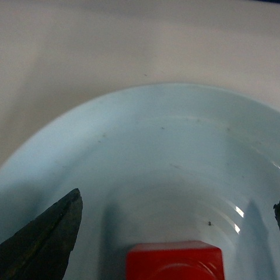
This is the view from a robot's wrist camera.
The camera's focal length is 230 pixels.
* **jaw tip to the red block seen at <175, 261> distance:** 26 mm
